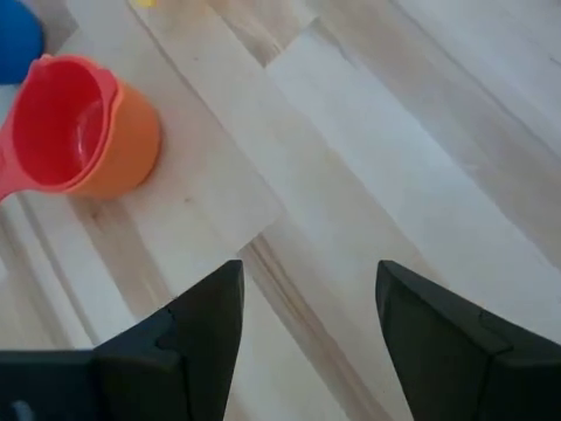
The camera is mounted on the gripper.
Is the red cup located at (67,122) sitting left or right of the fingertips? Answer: Left
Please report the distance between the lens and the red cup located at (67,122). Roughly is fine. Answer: Around 27 cm
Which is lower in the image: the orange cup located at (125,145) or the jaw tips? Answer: The jaw tips
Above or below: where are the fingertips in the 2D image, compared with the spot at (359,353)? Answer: Above
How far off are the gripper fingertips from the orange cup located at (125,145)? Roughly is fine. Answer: Around 17 cm
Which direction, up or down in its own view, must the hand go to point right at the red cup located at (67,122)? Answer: Up
